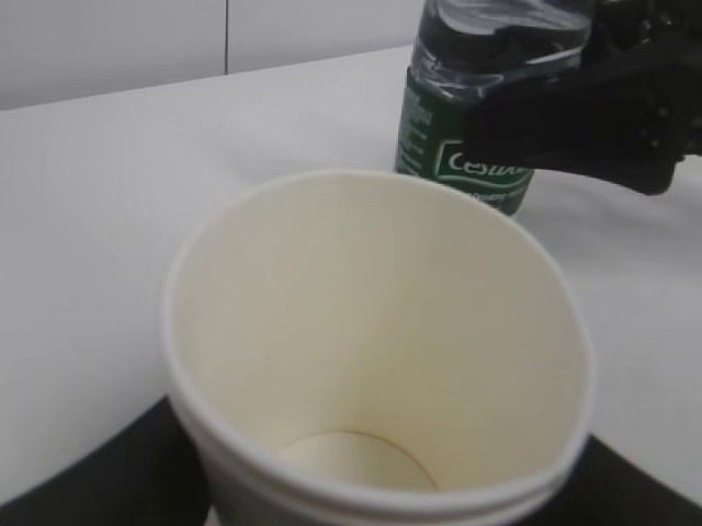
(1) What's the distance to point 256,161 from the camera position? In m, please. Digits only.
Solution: 0.320
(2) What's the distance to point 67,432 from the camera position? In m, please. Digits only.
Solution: 0.159
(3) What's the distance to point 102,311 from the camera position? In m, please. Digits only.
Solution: 0.201
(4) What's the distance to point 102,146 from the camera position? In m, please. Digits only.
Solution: 0.306
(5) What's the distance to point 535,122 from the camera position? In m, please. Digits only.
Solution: 0.206
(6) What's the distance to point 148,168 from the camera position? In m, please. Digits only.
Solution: 0.293
